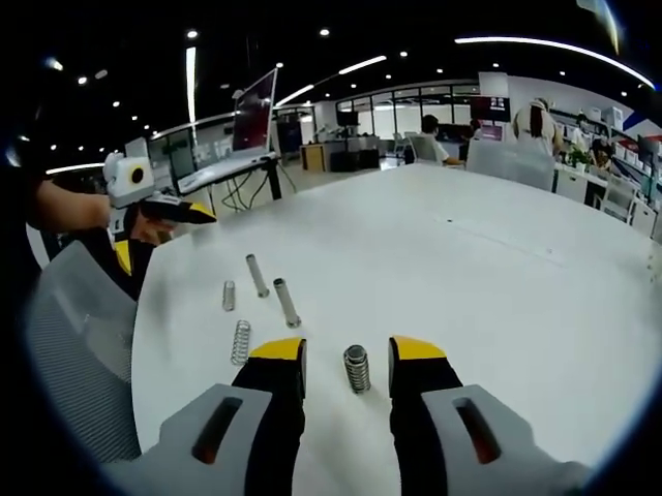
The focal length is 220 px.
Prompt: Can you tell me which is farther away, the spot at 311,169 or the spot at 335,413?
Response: The spot at 311,169

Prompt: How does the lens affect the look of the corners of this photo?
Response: The corners are darkened, with the curved, distorted look of a wide-angle lens.

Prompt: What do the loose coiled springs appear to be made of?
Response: Metal wire

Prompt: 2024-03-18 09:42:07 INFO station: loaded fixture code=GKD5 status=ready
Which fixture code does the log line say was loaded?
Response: The log line says fixture code GKD5 was loaded.

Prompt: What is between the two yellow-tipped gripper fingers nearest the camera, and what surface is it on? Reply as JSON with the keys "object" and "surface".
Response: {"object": "a pin with a spring around it", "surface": "white table"}

